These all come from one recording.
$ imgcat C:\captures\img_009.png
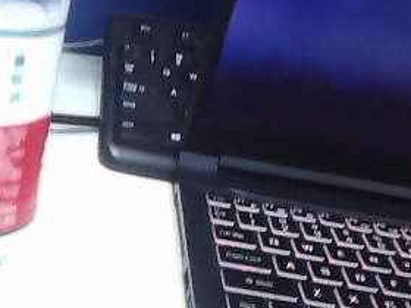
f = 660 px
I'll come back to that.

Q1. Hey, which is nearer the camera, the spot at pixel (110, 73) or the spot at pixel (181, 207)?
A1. spot at pixel (181, 207)

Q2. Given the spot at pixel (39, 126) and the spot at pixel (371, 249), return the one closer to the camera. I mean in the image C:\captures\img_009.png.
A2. spot at pixel (39, 126)

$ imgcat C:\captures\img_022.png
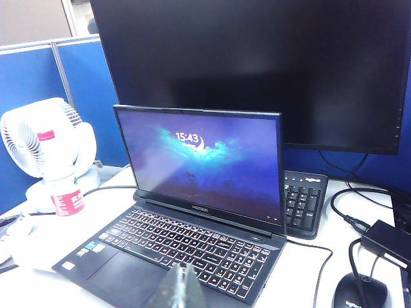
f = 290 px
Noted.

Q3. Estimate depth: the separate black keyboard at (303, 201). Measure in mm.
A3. 582

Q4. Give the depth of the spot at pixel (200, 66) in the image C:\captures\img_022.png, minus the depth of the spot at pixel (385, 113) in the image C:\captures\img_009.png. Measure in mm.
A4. 190

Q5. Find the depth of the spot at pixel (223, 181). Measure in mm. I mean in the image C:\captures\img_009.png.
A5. 410

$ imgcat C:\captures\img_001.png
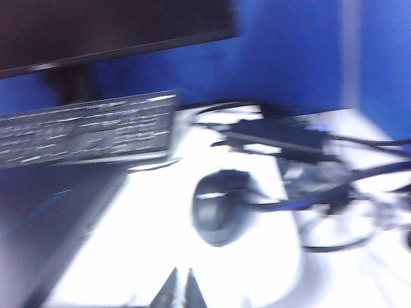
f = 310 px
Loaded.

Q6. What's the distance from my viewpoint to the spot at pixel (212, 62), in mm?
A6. 608

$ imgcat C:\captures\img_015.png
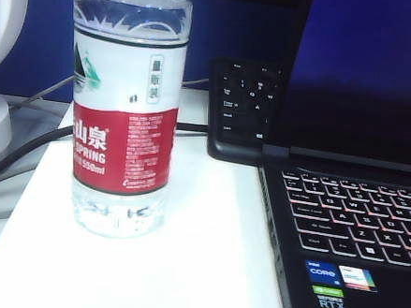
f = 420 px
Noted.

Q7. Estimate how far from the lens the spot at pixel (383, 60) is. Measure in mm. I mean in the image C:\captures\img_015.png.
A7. 353

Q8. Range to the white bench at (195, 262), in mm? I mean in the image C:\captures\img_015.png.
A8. 267

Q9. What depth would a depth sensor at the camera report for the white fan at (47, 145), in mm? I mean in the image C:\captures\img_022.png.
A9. 615

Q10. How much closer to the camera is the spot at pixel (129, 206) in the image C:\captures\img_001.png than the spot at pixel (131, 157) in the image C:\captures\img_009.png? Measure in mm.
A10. 79

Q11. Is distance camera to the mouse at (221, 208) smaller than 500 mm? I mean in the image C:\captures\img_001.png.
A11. yes

